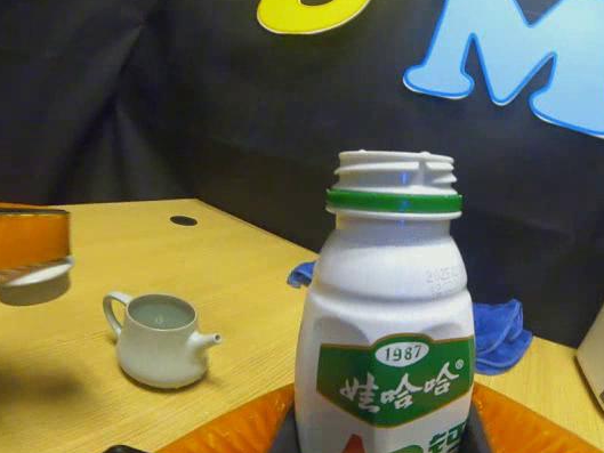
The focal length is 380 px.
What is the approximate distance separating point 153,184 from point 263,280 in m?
0.466

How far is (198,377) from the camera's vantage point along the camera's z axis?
27.5 cm

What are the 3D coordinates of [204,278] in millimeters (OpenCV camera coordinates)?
(-143, 84, 511)

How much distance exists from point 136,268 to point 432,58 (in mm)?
583

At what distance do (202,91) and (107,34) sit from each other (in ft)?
1.472

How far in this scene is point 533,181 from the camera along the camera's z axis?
0.454 m

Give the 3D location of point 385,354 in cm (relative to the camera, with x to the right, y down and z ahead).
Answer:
(1.8, 3.3, 7.7)

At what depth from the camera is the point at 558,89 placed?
1.342 feet

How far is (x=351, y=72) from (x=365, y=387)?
24.65 inches

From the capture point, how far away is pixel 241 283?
20.60 inches

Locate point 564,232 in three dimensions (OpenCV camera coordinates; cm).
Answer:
(38.6, 0.9, 43.8)

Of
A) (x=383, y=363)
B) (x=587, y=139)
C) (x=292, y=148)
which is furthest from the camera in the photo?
(x=292, y=148)

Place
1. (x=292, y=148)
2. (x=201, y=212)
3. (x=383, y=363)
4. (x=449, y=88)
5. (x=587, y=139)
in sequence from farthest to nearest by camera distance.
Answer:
(x=201, y=212) → (x=292, y=148) → (x=449, y=88) → (x=587, y=139) → (x=383, y=363)

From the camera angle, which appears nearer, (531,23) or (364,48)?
(531,23)

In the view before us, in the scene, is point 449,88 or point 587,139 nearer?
point 587,139

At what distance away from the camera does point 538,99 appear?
0.429 meters

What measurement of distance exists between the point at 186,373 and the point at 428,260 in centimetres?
25.4

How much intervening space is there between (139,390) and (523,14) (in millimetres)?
749

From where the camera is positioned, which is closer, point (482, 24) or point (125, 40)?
point (482, 24)

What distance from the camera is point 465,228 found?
52.4cm

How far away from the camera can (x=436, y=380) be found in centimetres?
8.0

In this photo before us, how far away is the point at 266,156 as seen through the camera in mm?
714

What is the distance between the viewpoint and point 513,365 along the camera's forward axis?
0.384m
